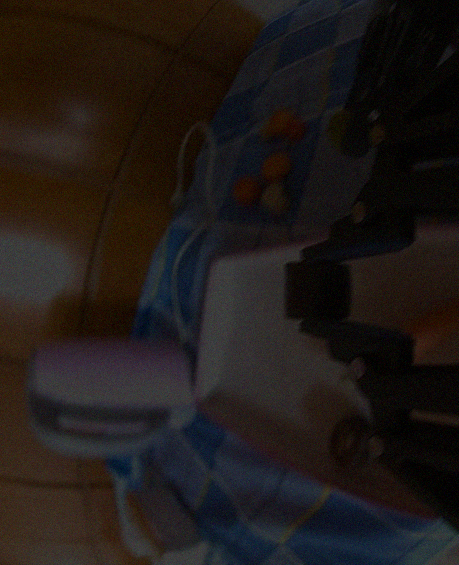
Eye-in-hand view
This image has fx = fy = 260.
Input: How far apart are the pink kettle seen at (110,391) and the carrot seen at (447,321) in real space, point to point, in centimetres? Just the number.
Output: 34.5
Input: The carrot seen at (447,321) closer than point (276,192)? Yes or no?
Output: yes
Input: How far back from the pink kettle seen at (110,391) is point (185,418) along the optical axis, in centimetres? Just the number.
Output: 5.9
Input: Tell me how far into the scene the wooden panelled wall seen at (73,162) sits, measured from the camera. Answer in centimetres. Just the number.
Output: 39.7
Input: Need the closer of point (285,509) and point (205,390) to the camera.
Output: point (285,509)
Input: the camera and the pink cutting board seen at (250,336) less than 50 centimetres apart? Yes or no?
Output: yes
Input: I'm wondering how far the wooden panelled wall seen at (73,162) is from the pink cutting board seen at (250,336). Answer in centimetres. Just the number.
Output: 45.4
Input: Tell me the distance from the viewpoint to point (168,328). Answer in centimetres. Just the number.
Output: 46.3
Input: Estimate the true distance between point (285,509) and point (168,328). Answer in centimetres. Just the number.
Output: 35.7
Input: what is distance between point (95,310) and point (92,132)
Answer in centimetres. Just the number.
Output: 36.4
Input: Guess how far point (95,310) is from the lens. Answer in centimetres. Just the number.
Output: 47.1
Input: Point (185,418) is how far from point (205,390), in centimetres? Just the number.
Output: 7.2
